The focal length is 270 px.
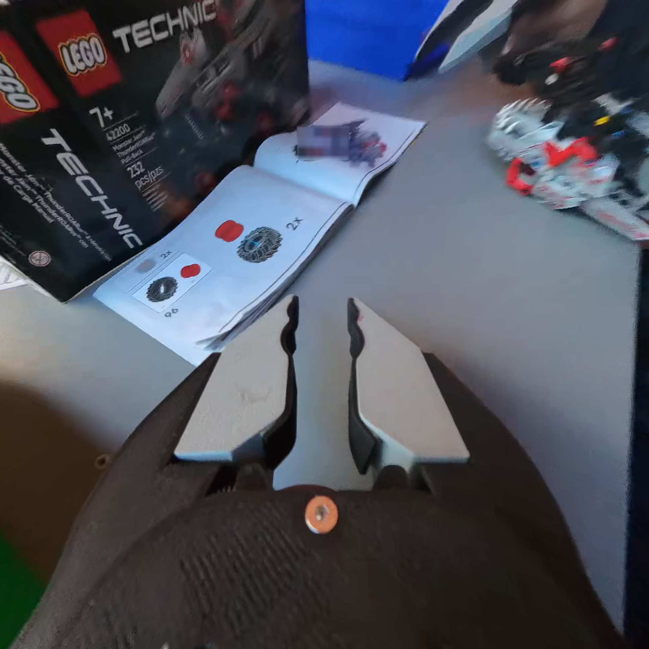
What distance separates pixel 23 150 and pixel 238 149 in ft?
0.550

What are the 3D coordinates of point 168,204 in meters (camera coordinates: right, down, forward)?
(-0.136, -0.104, 0.237)

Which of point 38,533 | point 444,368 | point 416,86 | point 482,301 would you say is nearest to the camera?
point 444,368

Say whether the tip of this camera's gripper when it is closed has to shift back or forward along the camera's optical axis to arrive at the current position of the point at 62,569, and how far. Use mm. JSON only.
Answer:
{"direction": "back", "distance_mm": 106}

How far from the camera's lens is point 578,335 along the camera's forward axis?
7.57 inches

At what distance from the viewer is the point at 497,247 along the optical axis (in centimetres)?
23.7

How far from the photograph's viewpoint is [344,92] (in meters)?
0.396

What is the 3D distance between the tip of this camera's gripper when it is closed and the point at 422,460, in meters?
0.103

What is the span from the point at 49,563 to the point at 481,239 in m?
0.351

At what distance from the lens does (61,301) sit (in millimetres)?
209

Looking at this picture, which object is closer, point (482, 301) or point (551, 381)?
point (551, 381)

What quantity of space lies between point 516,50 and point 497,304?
297 mm

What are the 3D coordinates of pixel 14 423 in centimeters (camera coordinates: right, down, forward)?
(-18.8, 6.0, 16.5)

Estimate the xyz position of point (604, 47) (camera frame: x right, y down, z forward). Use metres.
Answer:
(0.211, -0.209, 0.206)

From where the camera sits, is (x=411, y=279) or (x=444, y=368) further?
(x=411, y=279)

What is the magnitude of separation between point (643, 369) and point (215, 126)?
45.5 cm

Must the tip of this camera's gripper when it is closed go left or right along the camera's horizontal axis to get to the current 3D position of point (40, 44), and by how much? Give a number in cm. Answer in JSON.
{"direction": "left", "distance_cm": 14.6}

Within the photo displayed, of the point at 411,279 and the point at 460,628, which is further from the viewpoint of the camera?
the point at 411,279

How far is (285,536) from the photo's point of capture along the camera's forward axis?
0.047 m

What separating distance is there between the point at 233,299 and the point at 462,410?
17.0 cm

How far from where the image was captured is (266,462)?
0.072 meters

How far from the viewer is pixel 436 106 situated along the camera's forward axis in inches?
14.63

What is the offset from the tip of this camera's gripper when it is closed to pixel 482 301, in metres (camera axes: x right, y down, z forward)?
(0.121, -0.002, 0.056)

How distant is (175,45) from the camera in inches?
7.50

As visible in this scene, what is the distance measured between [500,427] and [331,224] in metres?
0.202

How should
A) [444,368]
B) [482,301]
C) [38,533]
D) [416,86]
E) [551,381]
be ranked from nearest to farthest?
1. [444,368]
2. [38,533]
3. [551,381]
4. [482,301]
5. [416,86]

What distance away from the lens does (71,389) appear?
17.6 cm
